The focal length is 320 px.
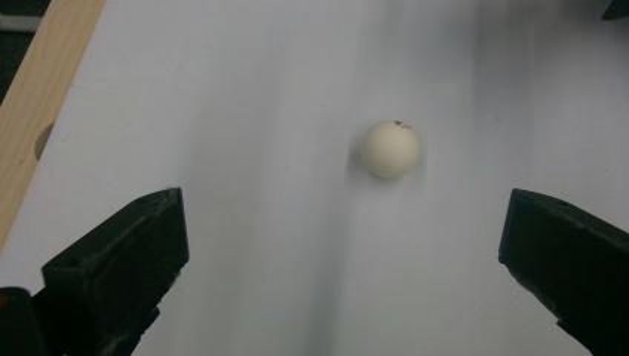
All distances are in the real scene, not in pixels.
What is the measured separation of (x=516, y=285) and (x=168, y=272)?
21.8cm

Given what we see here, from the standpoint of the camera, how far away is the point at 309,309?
219 millimetres

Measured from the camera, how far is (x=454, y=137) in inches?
9.61

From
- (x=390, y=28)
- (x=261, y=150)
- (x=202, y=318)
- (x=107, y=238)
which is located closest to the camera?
(x=107, y=238)

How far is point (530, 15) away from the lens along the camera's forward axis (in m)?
0.269

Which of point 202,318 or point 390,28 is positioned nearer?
point 202,318

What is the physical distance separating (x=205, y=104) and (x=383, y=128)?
161 mm

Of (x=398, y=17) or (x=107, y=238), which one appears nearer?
(x=107, y=238)

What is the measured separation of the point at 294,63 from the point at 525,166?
7.93 inches

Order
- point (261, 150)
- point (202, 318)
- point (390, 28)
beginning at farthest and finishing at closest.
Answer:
point (390, 28), point (261, 150), point (202, 318)

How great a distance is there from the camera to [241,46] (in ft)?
0.973

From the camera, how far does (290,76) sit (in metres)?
0.280

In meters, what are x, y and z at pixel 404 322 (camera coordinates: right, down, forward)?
(0.060, 0.095, 0.209)

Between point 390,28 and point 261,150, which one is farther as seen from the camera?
point 390,28

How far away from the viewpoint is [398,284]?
217mm

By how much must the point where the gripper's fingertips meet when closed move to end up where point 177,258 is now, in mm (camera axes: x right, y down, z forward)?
(-44, 14, -33)

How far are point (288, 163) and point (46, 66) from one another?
30.5 centimetres

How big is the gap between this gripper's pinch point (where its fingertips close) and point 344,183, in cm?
13.2

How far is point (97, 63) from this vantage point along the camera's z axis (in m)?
0.314

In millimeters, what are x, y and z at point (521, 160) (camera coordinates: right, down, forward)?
(152, -12, 232)

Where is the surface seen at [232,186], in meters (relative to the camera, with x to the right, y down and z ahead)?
(-0.064, 0.007, 0.255)

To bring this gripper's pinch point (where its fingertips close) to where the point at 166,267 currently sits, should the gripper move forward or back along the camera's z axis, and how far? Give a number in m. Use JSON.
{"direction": "back", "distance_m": 0.036}

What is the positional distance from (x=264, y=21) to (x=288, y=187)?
0.167 metres

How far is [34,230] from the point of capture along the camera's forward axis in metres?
0.266

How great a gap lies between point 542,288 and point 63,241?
1.046 ft

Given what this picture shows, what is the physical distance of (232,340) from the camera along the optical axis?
21.9 centimetres

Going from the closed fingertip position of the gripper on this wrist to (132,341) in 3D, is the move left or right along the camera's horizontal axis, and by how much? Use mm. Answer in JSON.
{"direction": "left", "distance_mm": 48}
